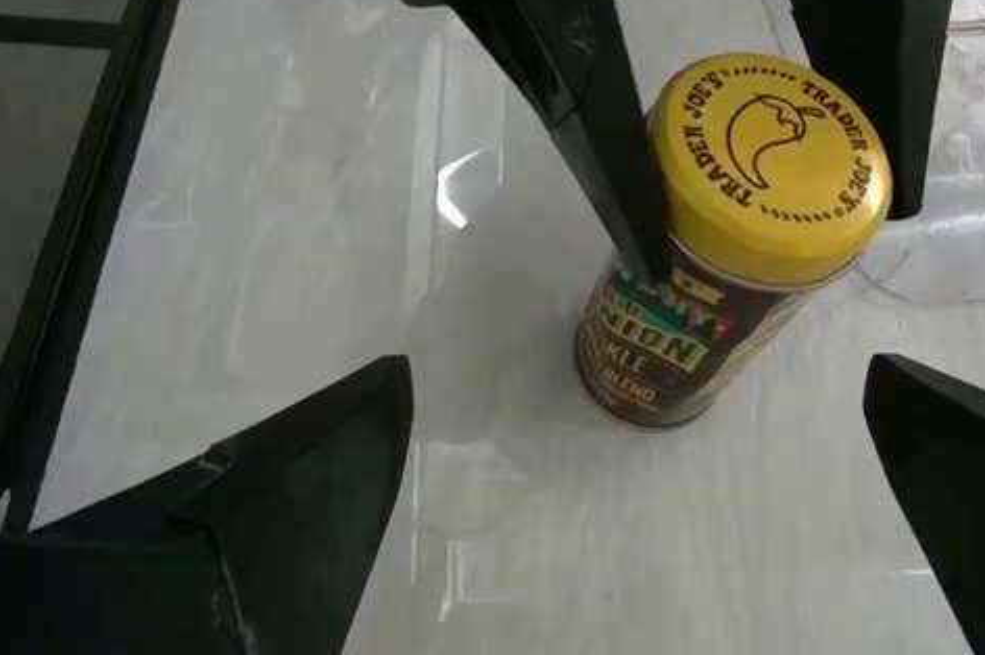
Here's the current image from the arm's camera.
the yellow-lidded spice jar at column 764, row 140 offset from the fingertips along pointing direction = 3cm
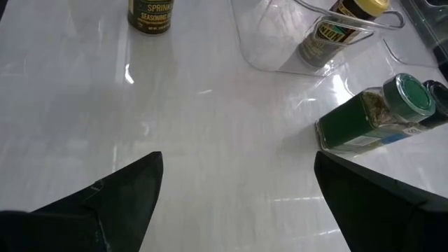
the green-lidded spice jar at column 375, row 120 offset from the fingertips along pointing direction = 10cm
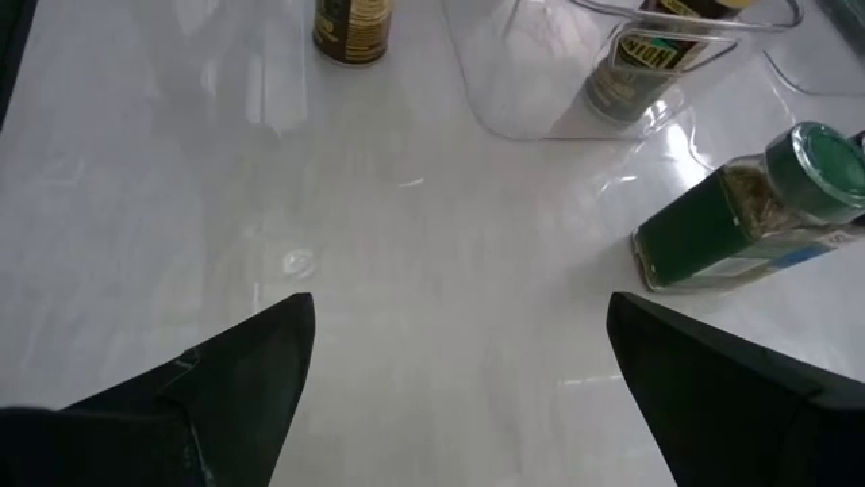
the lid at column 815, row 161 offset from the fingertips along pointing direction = 8cm
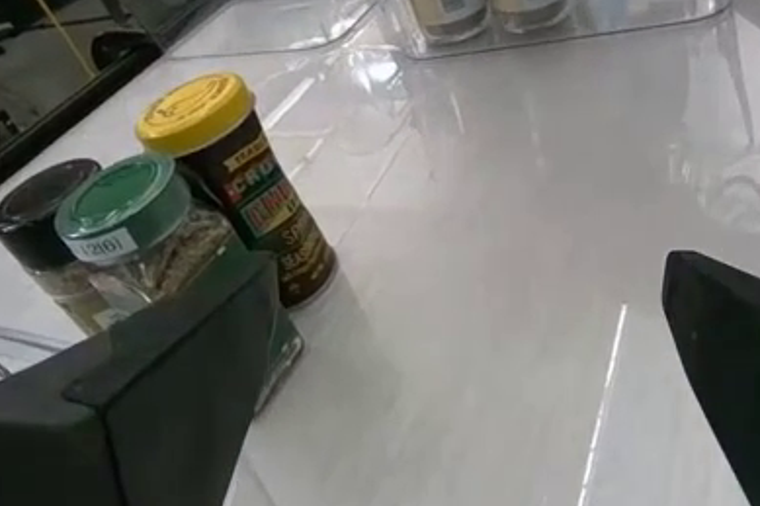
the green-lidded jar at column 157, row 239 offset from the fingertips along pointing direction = 9cm
